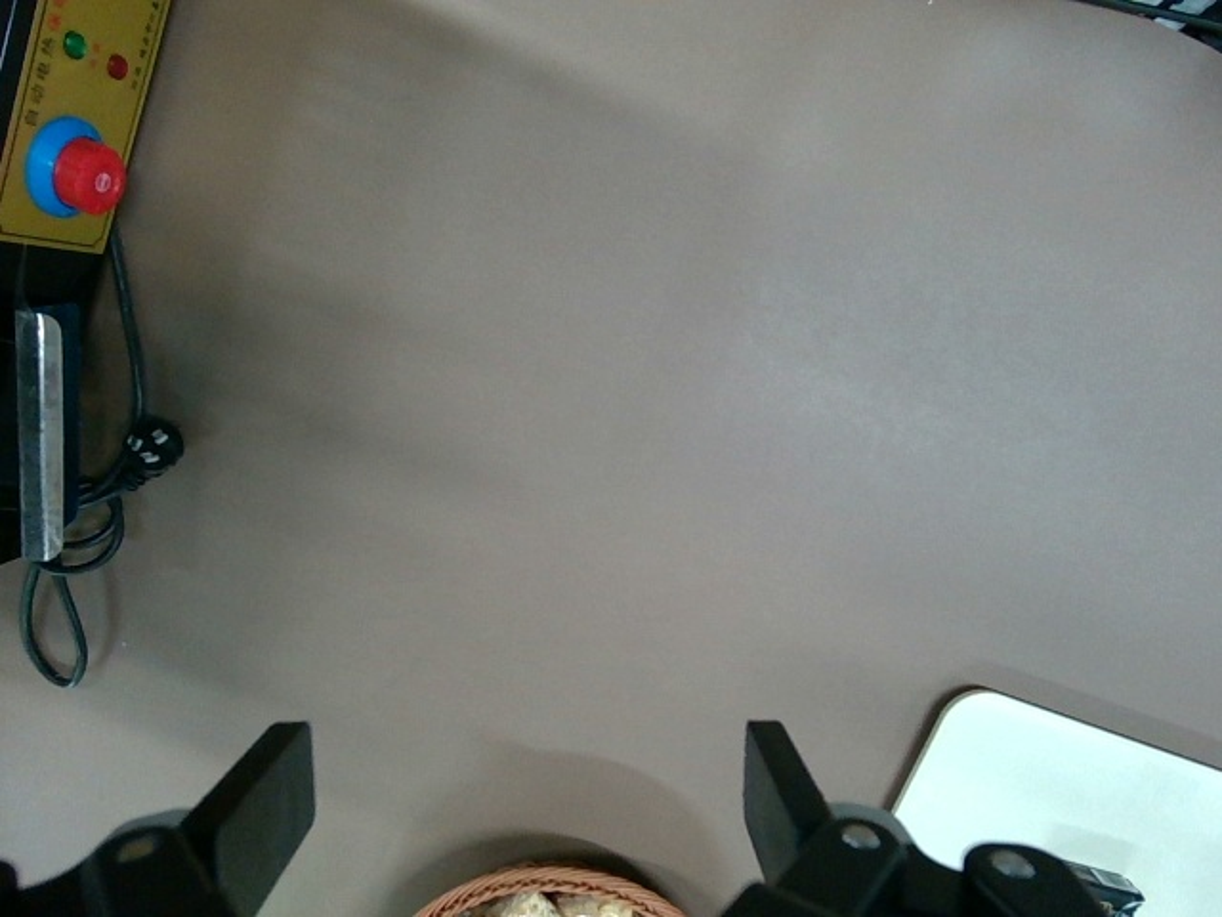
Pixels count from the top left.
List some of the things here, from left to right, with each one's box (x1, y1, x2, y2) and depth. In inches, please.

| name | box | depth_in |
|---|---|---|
| yellow control box | [0, 0, 170, 252] | 16.5 |
| brown wicker basket | [416, 864, 685, 917] | 20.7 |

